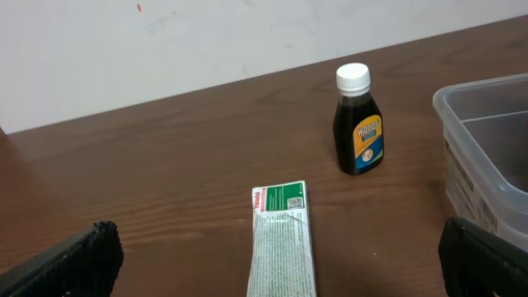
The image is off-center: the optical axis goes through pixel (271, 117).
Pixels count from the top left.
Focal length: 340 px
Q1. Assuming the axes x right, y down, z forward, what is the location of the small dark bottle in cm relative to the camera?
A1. (8.0, 0.0, 31.5)

